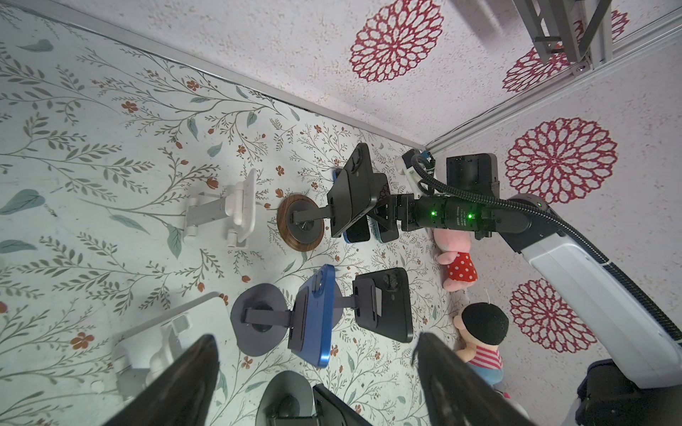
How much further along its pointing direction must the tool tip go to reach the level of the dark phone near x=394, y=321, in centimeters?
12.0

How far are you from the blue phone near x=316, y=347? Measure from the fingertips. Measure in centimeters.
9.7

Would the gripper have to move left or right to meet the dark phone near x=394, y=321?
right

